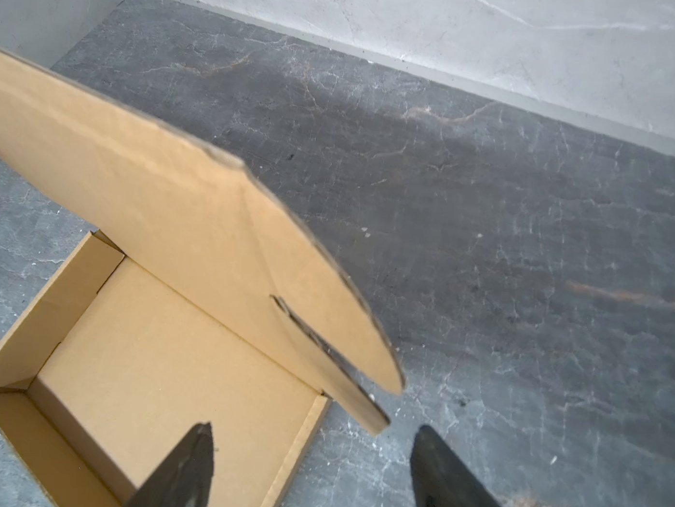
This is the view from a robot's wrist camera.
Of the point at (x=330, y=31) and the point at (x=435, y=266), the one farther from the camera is the point at (x=330, y=31).
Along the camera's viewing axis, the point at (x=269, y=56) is 46.5 centimeters out.
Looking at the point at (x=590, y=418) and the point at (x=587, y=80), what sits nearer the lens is the point at (x=590, y=418).
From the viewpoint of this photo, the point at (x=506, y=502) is 24.2 centimeters away.
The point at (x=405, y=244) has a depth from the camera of 32.8 centimeters.
